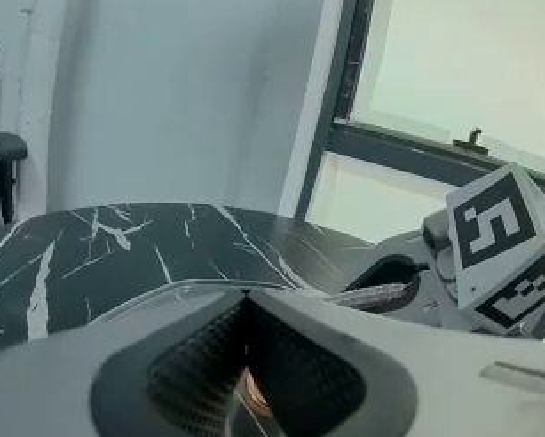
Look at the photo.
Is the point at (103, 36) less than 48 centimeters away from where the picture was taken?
No.

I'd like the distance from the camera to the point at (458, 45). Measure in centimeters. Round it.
63

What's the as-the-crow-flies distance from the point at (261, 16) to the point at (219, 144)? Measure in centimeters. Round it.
30

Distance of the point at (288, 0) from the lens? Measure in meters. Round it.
0.43

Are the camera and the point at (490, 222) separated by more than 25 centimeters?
No.

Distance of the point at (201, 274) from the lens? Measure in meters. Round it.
0.34

